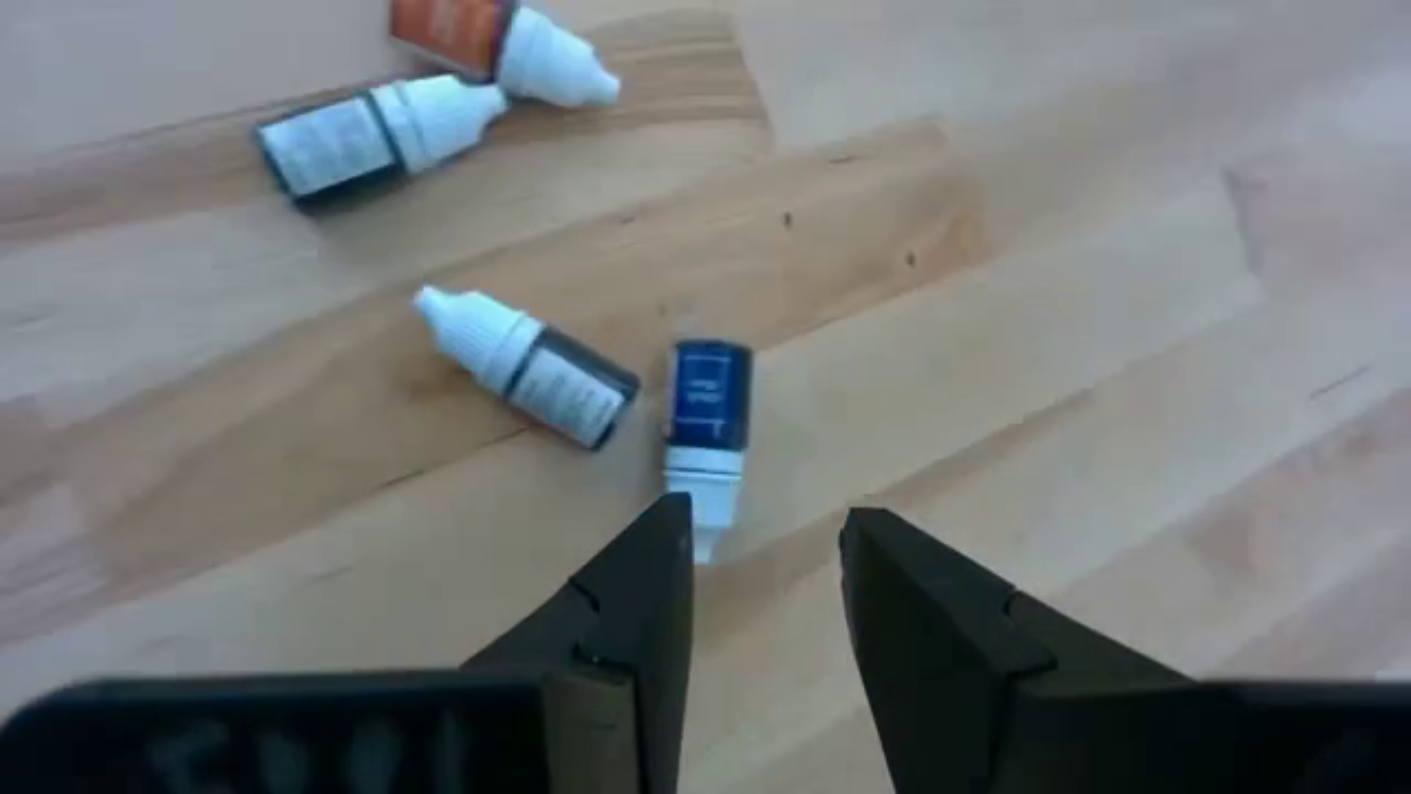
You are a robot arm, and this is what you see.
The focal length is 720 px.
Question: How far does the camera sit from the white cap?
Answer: 5.7 in

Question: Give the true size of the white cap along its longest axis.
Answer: 0.9 in

